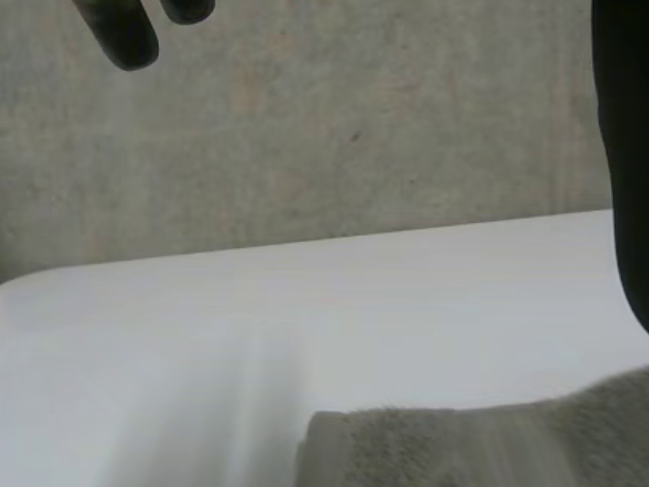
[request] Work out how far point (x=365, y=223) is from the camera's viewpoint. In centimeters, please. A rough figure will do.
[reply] approximately 63 centimeters
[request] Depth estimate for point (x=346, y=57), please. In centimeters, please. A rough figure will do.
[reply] approximately 58 centimeters
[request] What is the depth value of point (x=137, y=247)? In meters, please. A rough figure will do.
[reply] approximately 0.63 meters
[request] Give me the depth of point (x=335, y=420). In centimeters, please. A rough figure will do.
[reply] approximately 33 centimeters
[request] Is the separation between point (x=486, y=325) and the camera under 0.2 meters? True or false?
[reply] false
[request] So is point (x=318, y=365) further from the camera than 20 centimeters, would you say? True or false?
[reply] true
